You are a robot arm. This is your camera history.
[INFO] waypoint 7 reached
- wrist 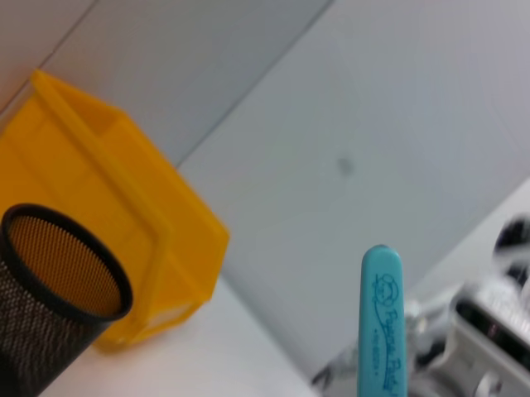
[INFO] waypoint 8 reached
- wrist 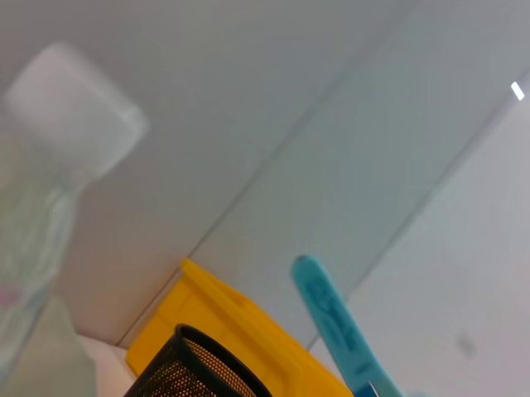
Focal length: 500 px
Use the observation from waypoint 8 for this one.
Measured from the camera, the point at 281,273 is 70.5 centimetres away.
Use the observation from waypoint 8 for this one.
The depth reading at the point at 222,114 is 49.7 centimetres.
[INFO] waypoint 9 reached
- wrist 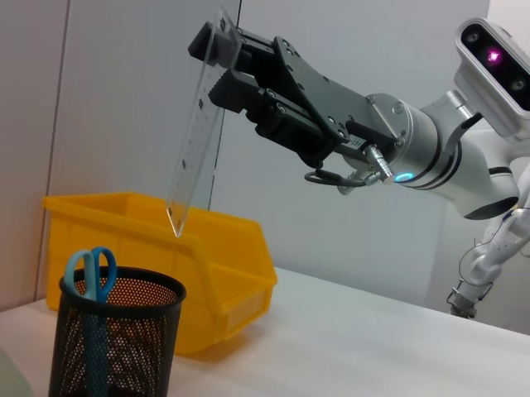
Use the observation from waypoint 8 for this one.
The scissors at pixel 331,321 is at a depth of 23.8 centimetres.
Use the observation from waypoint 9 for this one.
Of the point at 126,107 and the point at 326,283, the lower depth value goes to the point at 126,107.
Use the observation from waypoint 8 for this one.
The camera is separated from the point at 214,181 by 53.3 centimetres.
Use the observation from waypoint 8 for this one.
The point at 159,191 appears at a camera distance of 49.3 centimetres.
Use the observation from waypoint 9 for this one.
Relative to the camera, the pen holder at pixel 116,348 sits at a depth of 31.3 centimetres.
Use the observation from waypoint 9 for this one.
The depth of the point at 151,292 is 38.0 centimetres.
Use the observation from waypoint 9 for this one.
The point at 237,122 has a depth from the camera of 89.9 centimetres.
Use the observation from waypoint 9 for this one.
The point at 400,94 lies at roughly 81.2 centimetres from the camera.
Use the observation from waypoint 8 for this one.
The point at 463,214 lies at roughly 86.5 centimetres from the camera.
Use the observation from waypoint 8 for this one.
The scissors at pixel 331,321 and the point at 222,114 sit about 30.4 centimetres from each other.
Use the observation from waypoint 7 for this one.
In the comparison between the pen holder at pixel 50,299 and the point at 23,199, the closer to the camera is the pen holder at pixel 50,299.
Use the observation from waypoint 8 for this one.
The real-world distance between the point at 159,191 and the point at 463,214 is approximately 58.2 centimetres.
